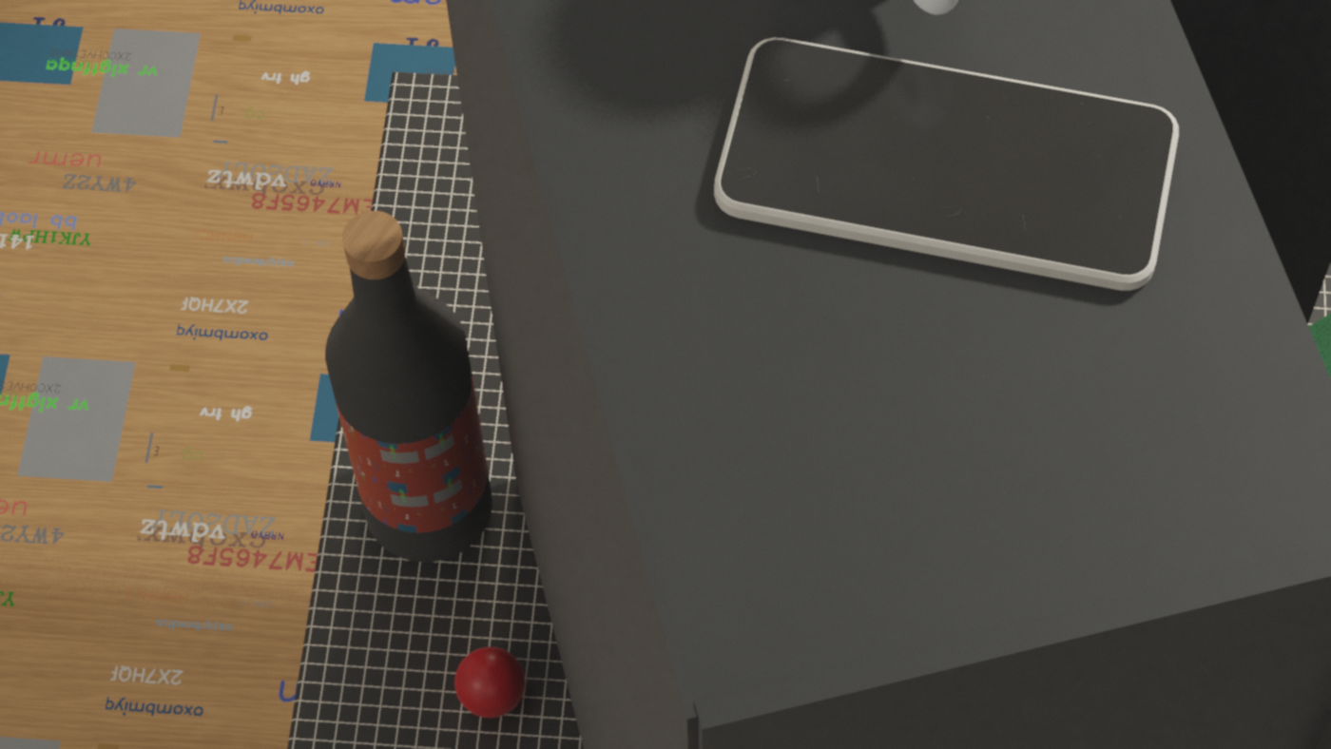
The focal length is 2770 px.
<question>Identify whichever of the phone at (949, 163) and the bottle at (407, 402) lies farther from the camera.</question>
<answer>bottle</answer>
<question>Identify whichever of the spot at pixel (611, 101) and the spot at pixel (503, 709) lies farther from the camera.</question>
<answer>spot at pixel (503, 709)</answer>
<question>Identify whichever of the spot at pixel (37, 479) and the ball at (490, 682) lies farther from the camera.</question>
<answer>spot at pixel (37, 479)</answer>
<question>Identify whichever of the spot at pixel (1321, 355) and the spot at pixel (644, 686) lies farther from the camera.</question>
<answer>spot at pixel (1321, 355)</answer>
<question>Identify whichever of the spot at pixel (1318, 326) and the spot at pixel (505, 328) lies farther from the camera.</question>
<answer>spot at pixel (1318, 326)</answer>
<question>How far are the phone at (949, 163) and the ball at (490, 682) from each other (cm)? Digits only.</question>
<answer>70</answer>
